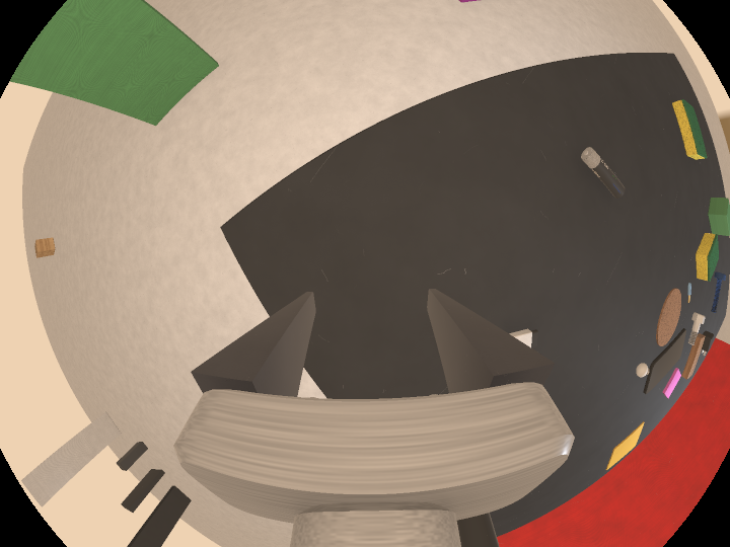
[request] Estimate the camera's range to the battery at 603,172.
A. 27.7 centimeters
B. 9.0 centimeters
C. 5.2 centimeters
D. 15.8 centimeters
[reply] D
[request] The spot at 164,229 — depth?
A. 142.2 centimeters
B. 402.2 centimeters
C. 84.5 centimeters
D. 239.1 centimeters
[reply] C
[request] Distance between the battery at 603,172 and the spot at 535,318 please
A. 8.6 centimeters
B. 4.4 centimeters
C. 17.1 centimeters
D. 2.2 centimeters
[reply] C
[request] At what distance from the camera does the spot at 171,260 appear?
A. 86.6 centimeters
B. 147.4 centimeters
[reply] A
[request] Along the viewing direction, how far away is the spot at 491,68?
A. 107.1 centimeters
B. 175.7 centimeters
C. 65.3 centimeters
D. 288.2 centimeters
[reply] C
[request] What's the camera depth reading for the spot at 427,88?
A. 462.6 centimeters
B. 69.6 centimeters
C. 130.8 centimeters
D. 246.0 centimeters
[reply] B
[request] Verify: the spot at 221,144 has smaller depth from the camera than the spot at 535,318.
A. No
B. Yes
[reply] A
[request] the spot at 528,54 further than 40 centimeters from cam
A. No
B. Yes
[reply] B
